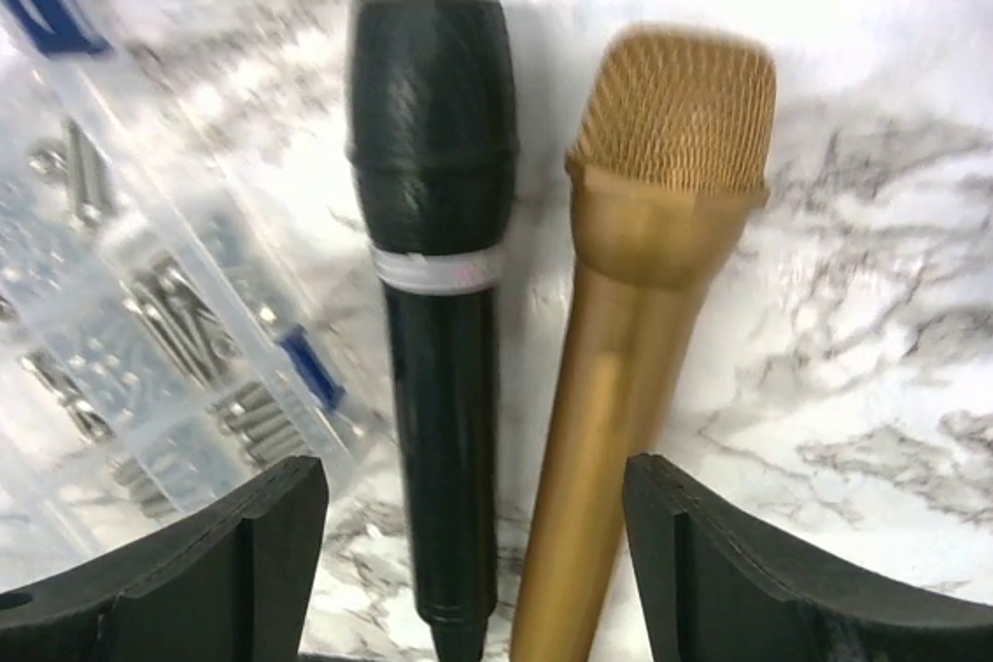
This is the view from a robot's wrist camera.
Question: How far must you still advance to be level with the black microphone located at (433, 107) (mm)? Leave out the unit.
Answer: 72

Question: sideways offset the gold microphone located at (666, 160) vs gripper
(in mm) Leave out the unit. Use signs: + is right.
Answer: 42

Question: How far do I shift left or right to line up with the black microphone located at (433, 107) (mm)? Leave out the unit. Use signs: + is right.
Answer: -10

